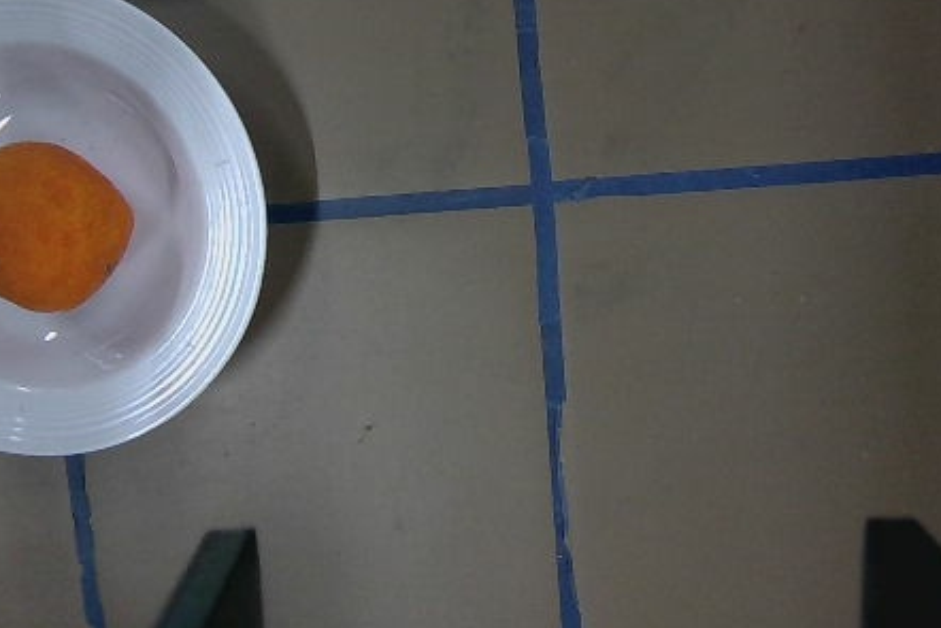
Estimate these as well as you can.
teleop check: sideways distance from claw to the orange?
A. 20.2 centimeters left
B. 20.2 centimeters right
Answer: A
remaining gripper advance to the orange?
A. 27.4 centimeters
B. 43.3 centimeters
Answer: A
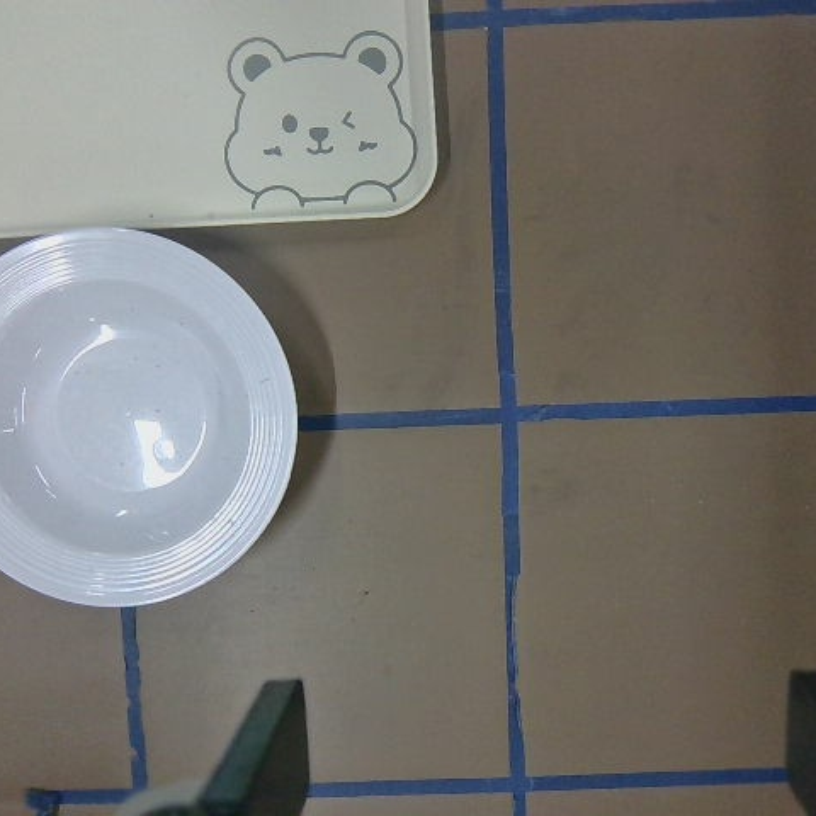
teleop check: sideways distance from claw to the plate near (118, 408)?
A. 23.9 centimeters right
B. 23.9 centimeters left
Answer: B
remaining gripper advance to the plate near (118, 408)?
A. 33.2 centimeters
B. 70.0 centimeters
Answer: A
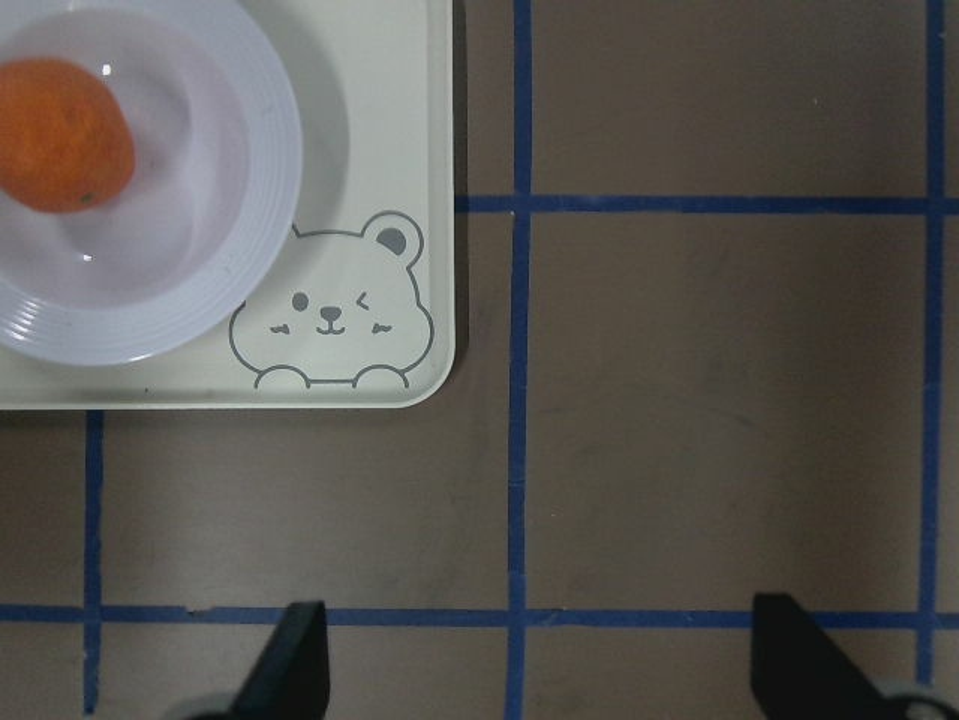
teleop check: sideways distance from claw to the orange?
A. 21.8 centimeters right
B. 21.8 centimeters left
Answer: B
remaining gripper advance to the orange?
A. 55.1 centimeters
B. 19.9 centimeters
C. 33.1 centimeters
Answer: B
